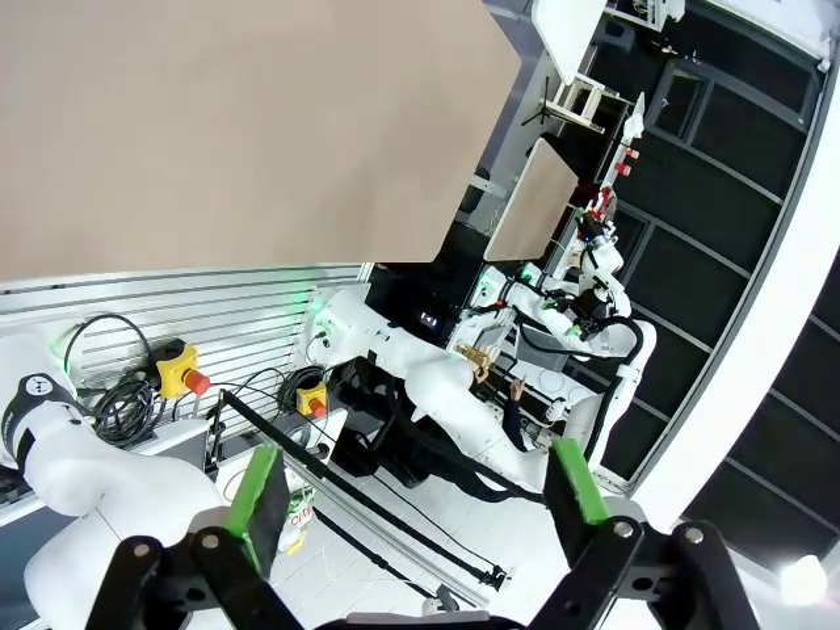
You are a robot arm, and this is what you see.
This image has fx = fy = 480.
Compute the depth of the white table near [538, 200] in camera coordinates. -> About 87.9in.
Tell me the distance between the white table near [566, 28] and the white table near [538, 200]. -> About 42.3in.
